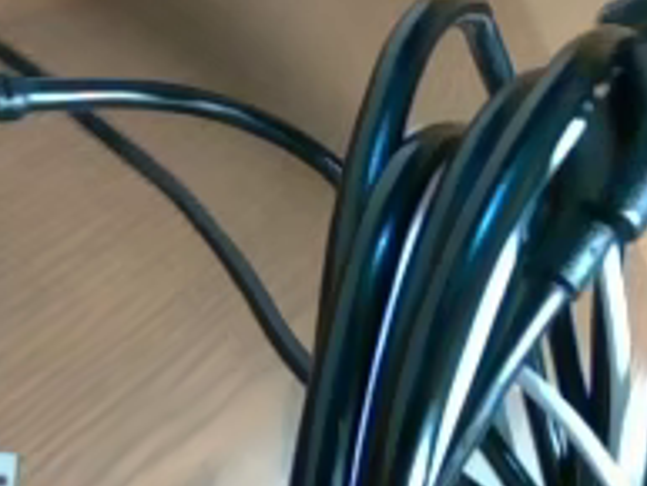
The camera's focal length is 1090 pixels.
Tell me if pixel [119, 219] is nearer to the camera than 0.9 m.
yes
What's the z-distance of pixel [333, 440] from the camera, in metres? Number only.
0.090
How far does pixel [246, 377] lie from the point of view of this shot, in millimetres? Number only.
456
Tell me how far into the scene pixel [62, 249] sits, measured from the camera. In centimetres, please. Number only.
39.2
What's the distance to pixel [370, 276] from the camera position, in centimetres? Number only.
9.4
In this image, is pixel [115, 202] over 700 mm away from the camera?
no
